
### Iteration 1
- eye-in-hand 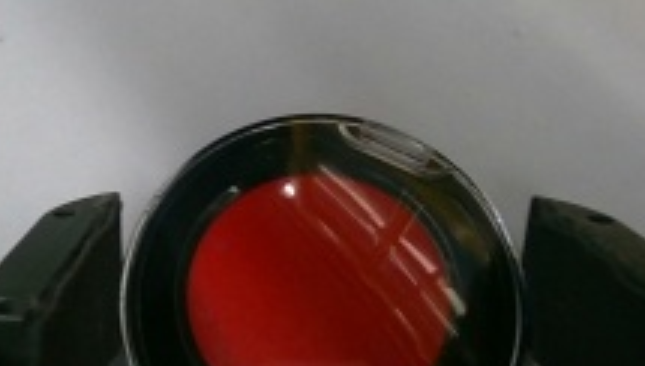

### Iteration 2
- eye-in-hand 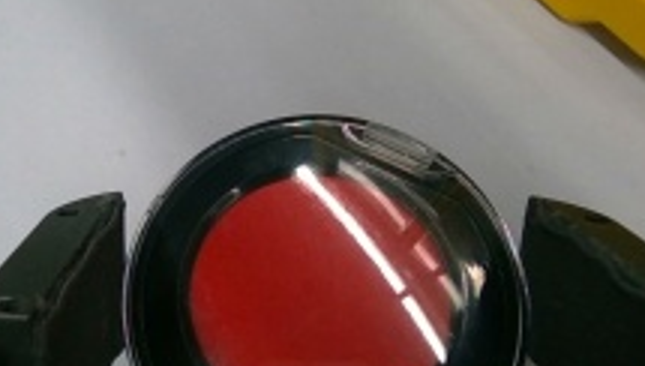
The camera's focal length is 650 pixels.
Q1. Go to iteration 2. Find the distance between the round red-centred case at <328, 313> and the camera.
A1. Its depth is about 8.3cm.

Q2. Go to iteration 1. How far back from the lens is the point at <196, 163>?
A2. It's 10.8cm away.

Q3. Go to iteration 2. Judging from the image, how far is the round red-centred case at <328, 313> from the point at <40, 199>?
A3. About 10.3cm apart.

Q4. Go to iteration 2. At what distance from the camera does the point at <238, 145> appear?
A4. It's about 9.1cm away.

